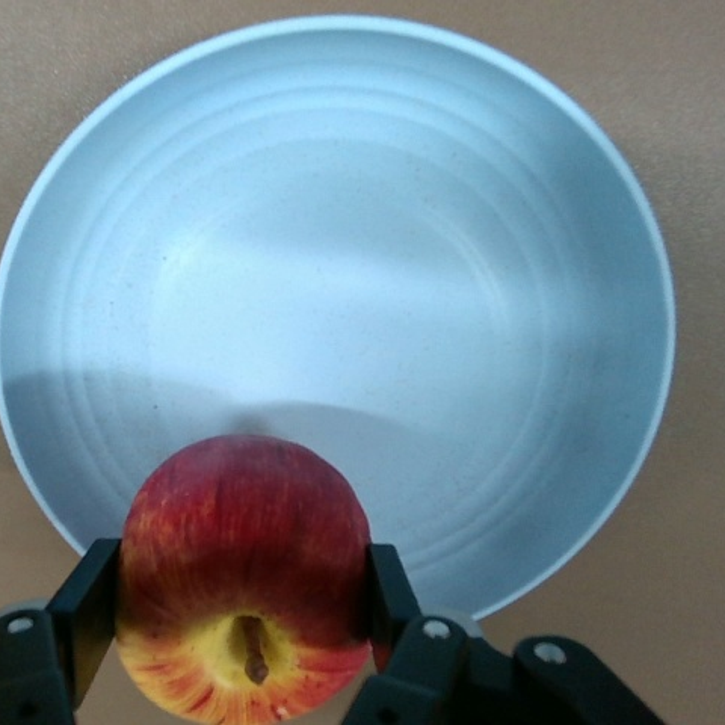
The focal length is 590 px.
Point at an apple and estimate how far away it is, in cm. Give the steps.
Location: (240, 623)
Edge pixels: (120, 580), (364, 580)
Size in pixels = 364 - 120 = 244 px
True size ≈ 5.6 cm
Depth = focal length × true size / size in pixels = 590 × 5.6 / 244 = 13.5 cm
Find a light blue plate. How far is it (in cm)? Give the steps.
Location: (348, 237)
Edge pixels: (6, 247), (673, 356)
Size in pixels = √((673 - 6)² + (356 - 247)²) = 676 px
True size ≈ 19.0 cm
Depth = focal length × true size / size in pixels = 590 × 19.0 / 676 = 16.6 cm
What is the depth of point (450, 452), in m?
0.200
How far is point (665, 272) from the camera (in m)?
0.158
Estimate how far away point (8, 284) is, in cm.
16.3
